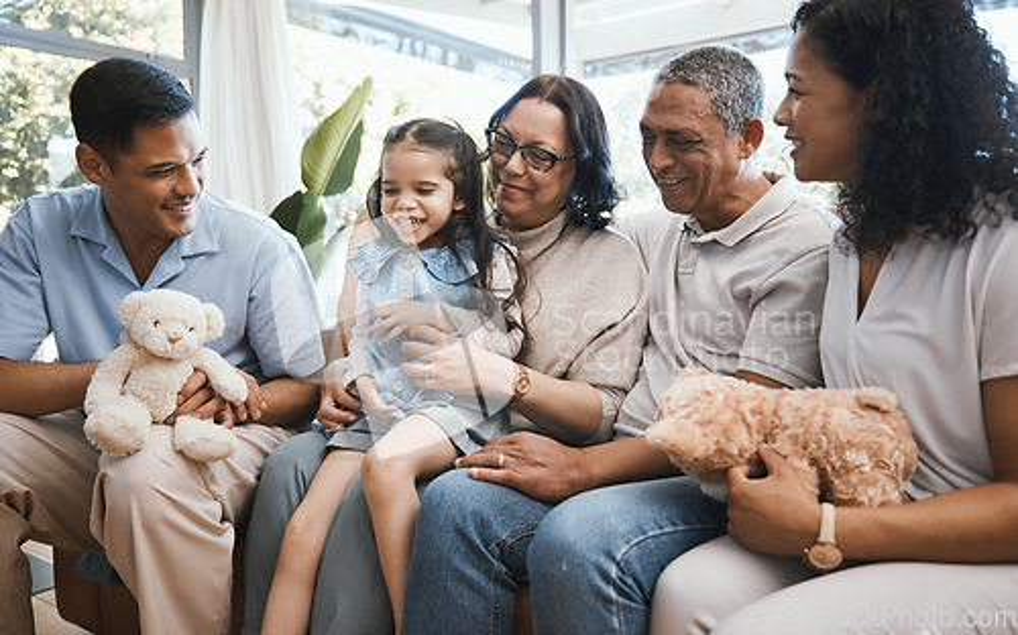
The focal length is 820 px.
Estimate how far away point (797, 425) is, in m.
1.197
